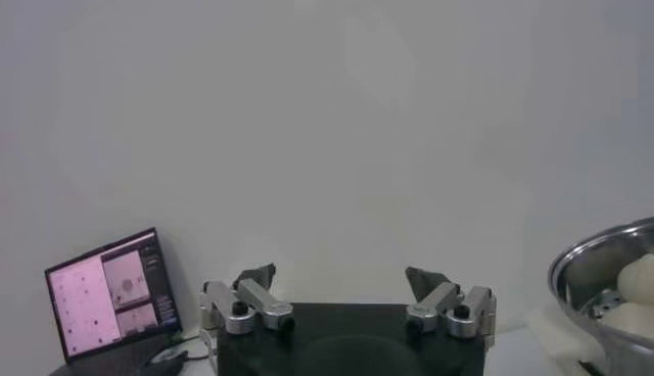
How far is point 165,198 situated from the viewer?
83.7 centimetres

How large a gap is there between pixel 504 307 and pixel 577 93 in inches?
16.68

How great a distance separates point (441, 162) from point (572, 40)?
30.7 cm

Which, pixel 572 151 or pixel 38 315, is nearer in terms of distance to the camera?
pixel 572 151

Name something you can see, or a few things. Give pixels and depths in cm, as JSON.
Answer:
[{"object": "laptop", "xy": [113, 290], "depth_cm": 84.3}]

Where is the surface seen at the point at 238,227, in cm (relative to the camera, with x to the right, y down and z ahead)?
(-20.8, 7.9, 79.3)

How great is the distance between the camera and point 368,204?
71.6cm

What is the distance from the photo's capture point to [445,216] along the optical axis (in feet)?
2.235

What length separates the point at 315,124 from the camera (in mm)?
729

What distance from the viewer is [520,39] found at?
61.6cm

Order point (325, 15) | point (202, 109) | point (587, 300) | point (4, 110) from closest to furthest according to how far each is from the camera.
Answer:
1. point (587, 300)
2. point (325, 15)
3. point (202, 109)
4. point (4, 110)

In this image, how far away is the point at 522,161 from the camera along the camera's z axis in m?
0.637

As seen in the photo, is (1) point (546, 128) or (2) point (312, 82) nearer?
(1) point (546, 128)

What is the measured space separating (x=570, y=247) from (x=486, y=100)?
0.317 meters

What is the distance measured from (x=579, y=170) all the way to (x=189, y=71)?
84.6 centimetres

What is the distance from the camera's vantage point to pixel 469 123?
654 mm

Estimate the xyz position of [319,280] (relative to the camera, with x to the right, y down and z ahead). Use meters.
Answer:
(-0.017, 0.194, 0.754)

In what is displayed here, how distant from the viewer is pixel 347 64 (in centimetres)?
70.0
